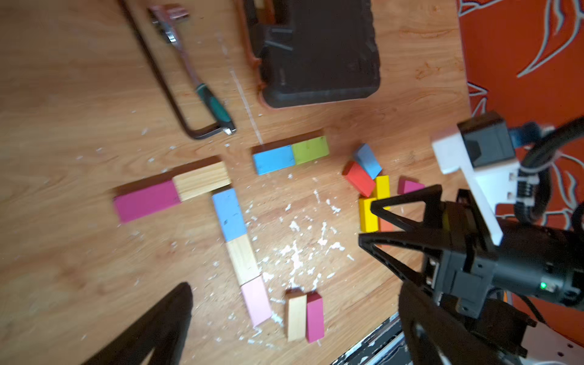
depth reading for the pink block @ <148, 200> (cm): 23
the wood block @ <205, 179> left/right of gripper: left
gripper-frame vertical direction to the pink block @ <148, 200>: down
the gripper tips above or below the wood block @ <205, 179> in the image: below
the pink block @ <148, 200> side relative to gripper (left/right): left
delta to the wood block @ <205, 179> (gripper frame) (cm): left by 11, down by 3, forward by 16
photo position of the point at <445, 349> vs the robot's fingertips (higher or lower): lower
